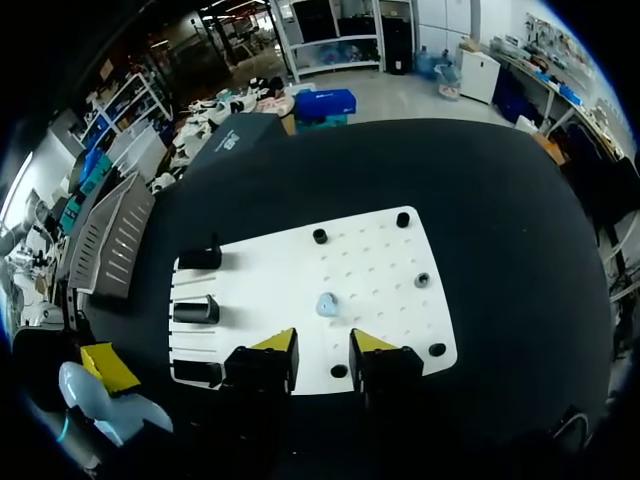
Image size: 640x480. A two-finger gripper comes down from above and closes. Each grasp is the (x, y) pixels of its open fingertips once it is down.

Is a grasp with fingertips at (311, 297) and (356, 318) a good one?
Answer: Yes

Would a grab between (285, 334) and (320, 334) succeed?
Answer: No

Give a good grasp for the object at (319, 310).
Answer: [[310, 310], [352, 308]]

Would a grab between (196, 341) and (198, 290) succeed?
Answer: Yes

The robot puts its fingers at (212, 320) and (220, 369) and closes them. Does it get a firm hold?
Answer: No

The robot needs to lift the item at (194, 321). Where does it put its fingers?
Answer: [[205, 295], [205, 335]]

